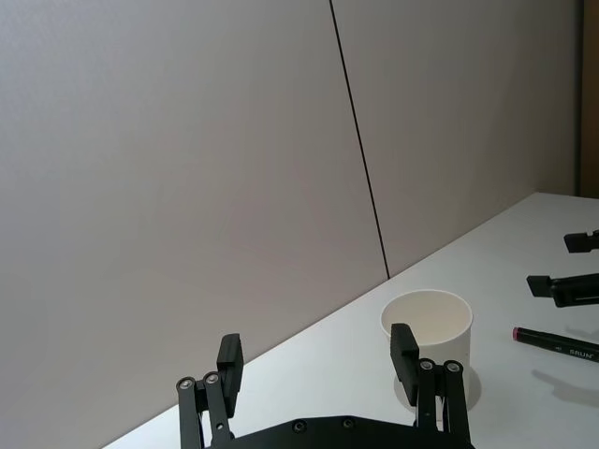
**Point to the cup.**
column 426, row 322

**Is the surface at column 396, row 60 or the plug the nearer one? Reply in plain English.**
I don't see a plug.

